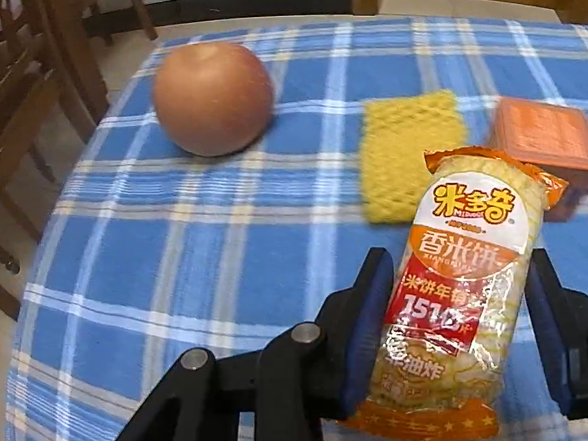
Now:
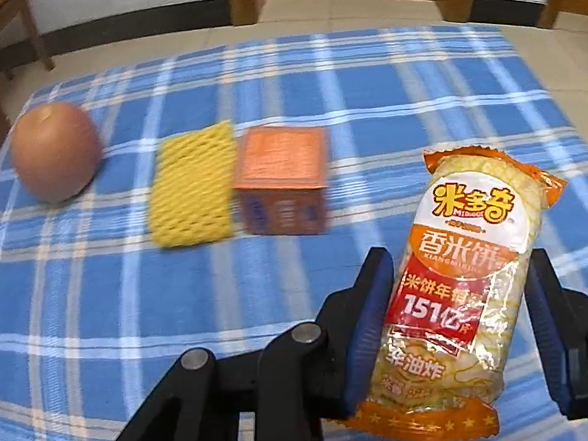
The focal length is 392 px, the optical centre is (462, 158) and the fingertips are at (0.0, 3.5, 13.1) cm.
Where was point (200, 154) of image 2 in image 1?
[419, 123]
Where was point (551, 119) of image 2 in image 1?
out of view
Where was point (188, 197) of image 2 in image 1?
[414, 167]
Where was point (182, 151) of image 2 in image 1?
[396, 116]
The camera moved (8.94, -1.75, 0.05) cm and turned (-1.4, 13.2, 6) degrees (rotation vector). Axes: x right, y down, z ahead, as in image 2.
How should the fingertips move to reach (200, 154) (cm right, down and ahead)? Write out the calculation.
Match in image 1: (419, 123)
Lens distortion: too large to triangulate
Depth ≈ 20.6 cm
Right of the camera ≈ -16.5 cm
Down from the camera ≈ -0.2 cm
From the fingertips = (right, down, depth) - fingertips = (-16.5, -0.2, 20.6) - (0.0, 3.5, 13.1) = (-16.5, -3.7, 7.5) cm
Would closing now pinch that exact spot? no
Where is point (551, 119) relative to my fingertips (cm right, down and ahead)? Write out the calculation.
Match in image 1: out of view, so can't triangulate
Depth ≈ 32.1 cm
Right of the camera ≈ 7.4 cm
Down from the camera ≈ -3.3 cm
From the fingertips = (right, down, depth) - fingertips = (7.4, -3.3, 32.1) - (0.0, 3.5, 13.1) = (7.4, -6.8, 19.0) cm
Would closing now pinch that exact spot? no
